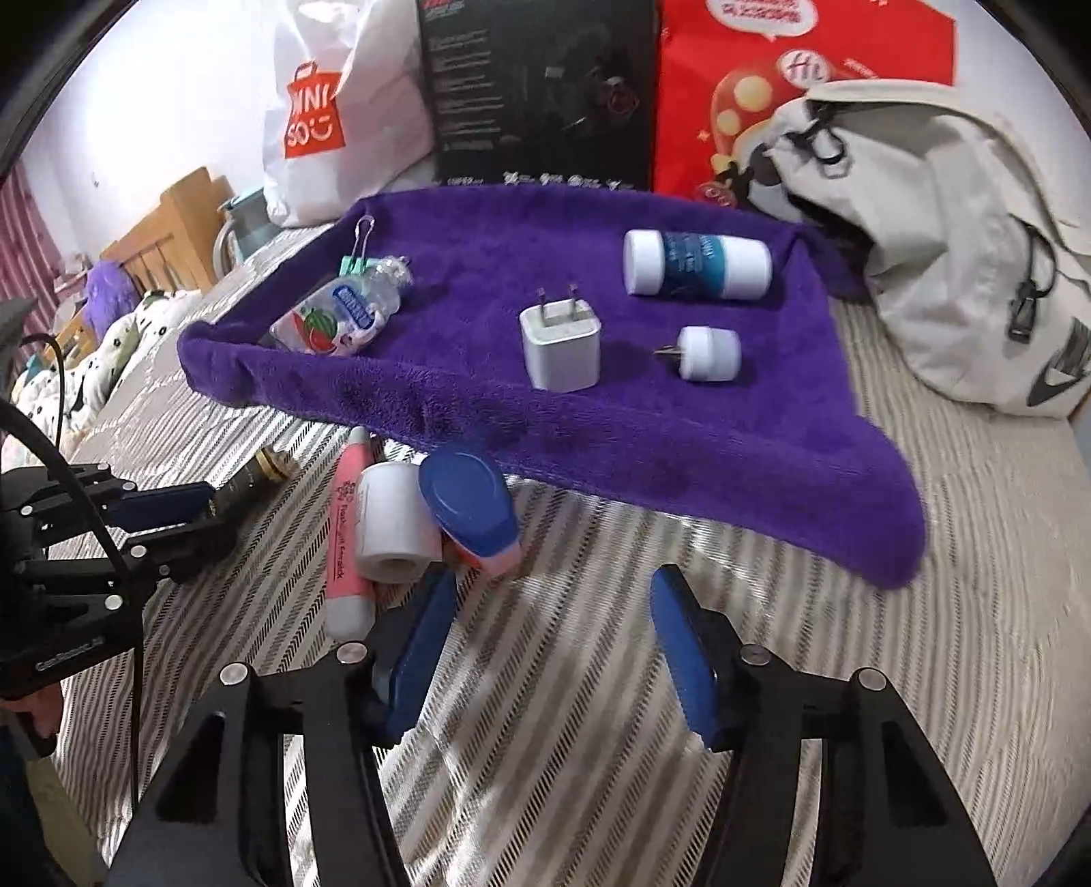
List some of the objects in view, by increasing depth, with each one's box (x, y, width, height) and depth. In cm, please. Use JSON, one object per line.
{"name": "purple towel", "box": [179, 186, 746, 401], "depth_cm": 10.8}
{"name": "white tape roll", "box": [355, 461, 87, 123], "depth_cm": 11.4}
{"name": "pink tube", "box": [325, 427, 51, 215], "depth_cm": 11.5}
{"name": "white power adapter", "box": [520, 287, 81, 106], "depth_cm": 15.0}
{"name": "white power adapter", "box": [654, 326, 88, 56], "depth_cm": 15.6}
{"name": "clear plastic bottle", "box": [269, 257, 144, 98], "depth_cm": 18.2}
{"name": "white pill bottle", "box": [623, 229, 150, 72], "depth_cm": 18.7}
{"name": "green binder clip", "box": [339, 214, 37, 62], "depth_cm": 23.2}

